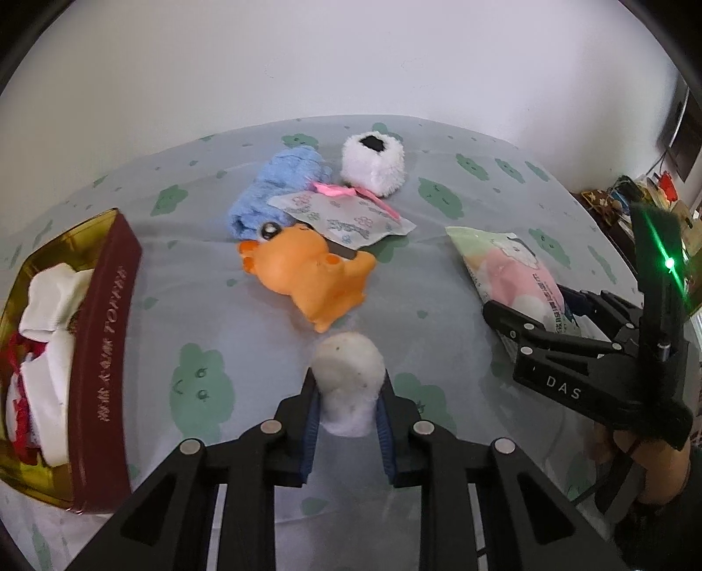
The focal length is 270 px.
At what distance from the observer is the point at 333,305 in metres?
0.15

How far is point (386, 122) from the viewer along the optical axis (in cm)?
35.6

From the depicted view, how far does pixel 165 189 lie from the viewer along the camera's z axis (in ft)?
0.83

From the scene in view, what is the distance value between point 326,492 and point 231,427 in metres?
0.06

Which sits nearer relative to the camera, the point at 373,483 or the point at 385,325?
the point at 373,483

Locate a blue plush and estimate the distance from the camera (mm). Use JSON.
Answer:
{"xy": [281, 189], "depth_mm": 208}

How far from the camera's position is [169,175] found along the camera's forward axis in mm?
270

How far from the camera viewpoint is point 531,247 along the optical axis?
0.24 metres

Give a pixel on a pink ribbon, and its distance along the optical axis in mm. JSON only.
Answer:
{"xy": [333, 190], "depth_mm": 208}

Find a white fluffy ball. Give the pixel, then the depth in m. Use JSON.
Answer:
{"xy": [349, 378], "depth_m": 0.102}

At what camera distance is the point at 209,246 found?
0.20 m

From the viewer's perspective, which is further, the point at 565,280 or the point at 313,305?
the point at 565,280

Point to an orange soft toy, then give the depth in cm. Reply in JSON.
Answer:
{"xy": [312, 272], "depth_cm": 13.9}

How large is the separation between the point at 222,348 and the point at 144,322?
7.4cm

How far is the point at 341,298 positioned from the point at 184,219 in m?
0.19

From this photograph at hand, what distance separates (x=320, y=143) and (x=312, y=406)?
333 millimetres

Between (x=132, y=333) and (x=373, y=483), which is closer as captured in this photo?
(x=373, y=483)

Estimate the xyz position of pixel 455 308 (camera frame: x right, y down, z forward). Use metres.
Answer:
(0.079, 0.003, 0.187)

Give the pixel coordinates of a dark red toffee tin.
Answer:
(105, 352)

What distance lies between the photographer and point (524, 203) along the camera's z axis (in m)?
0.29

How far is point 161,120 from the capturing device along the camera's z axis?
26.3 centimetres

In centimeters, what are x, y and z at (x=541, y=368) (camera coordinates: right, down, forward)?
(10.0, 3.4, 11.0)
